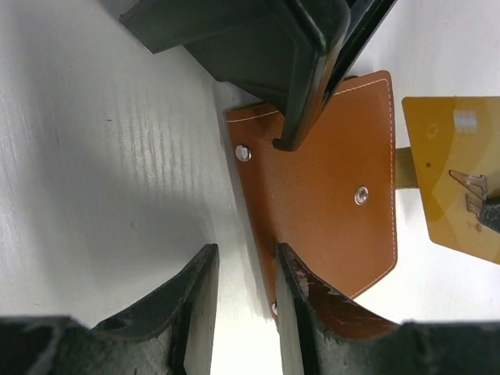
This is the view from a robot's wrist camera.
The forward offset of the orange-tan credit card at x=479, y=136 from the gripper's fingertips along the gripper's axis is 27 millimeters.
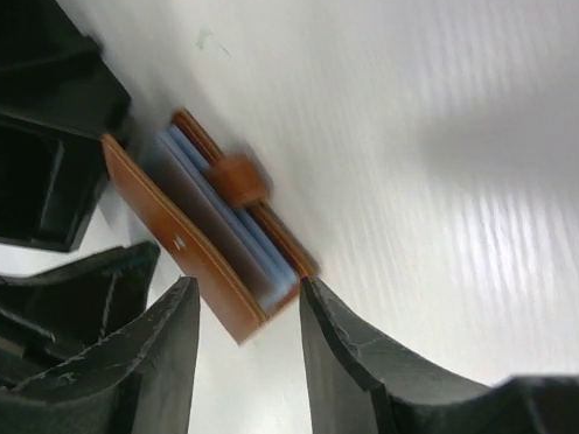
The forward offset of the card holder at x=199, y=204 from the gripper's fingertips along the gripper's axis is 69 millimeters.
